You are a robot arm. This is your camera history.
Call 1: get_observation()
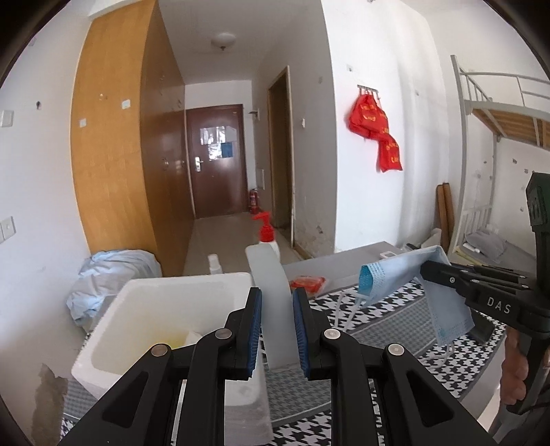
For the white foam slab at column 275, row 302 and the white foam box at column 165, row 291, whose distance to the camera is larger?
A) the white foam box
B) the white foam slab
A) the white foam box
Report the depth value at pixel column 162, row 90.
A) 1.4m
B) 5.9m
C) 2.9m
A) 1.4m
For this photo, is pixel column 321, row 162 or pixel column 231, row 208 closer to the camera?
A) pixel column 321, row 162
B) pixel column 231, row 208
A) pixel column 321, row 162
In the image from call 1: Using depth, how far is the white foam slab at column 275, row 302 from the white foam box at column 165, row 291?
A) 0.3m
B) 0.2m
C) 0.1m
B) 0.2m
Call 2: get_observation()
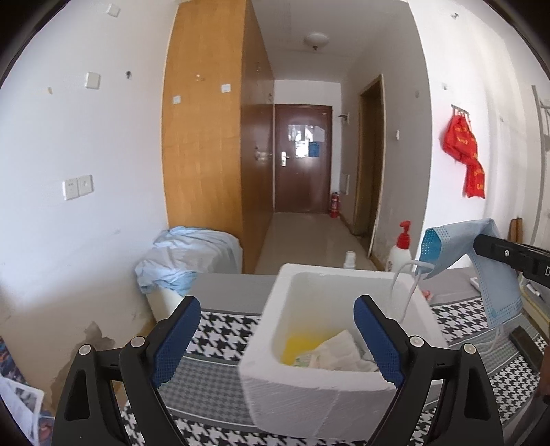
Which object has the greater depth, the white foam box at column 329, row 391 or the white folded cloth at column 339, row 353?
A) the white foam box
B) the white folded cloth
B) the white folded cloth
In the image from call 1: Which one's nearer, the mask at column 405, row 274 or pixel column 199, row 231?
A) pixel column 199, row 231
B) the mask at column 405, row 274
B) the mask at column 405, row 274
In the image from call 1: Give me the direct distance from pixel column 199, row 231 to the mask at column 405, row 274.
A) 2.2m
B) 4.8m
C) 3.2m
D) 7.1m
C) 3.2m
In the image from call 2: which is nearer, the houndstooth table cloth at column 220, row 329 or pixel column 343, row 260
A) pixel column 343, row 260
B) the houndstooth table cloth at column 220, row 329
B) the houndstooth table cloth at column 220, row 329
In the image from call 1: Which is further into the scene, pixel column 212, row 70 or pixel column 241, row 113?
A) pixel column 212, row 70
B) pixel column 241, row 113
B) pixel column 241, row 113
